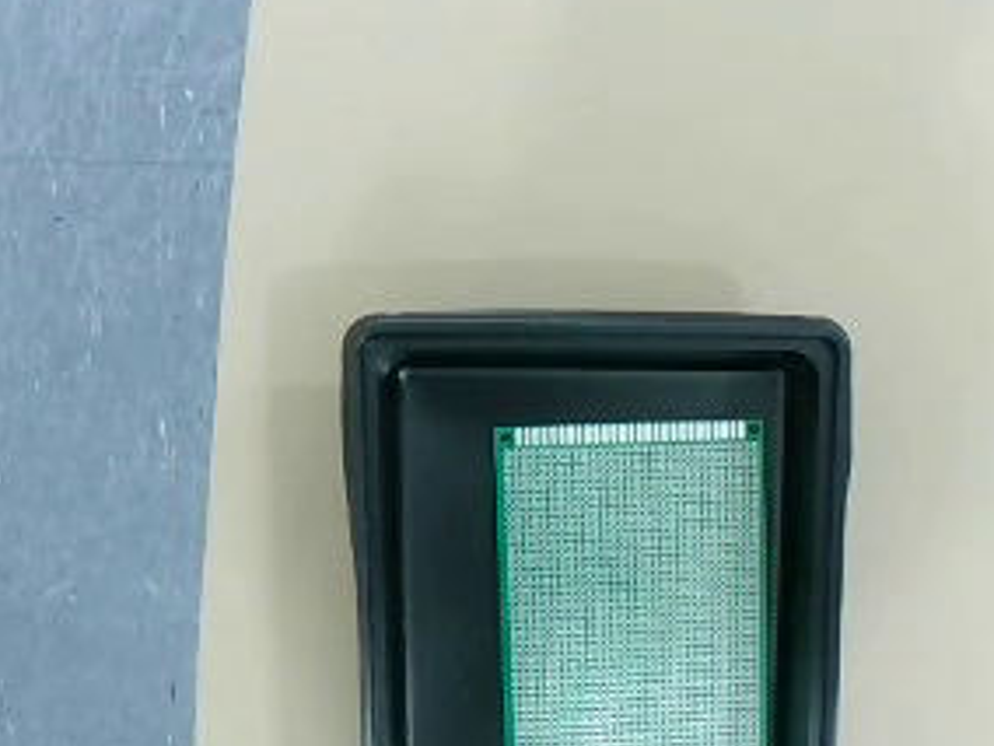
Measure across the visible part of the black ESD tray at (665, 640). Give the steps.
Physical size ≈ 13.2 cm
Edges: (363, 648), (838, 636)
Size in the image = √((838 - 363)² + (648 - 636)²) = 475 px
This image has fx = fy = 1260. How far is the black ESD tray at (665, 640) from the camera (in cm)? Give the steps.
Depth = focal length × physical size / size in the image = 1260 × 13.2 / 475 = 35.0 cm
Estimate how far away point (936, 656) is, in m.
0.381
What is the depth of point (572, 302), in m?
0.361
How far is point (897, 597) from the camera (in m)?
0.378
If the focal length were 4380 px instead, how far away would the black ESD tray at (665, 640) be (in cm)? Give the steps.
Depth = focal length × physical size / size in the image = 4380 × 13.2 / 475 = 121.7 cm
